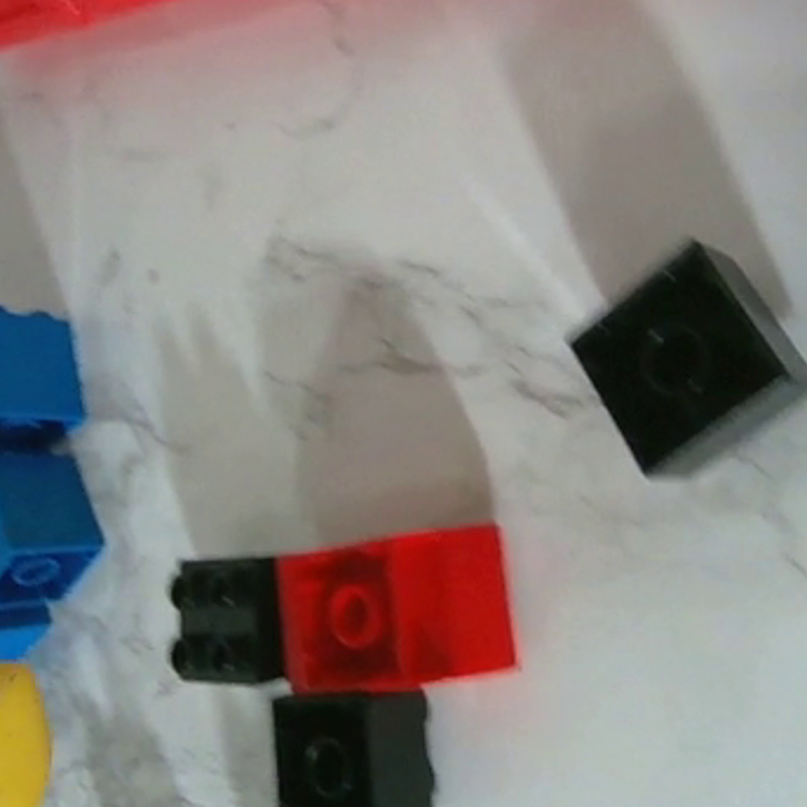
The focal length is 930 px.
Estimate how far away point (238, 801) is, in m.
0.252
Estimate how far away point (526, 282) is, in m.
0.214
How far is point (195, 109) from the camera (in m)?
0.295
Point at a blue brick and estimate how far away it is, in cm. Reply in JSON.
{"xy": [12, 395], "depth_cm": 29.6}
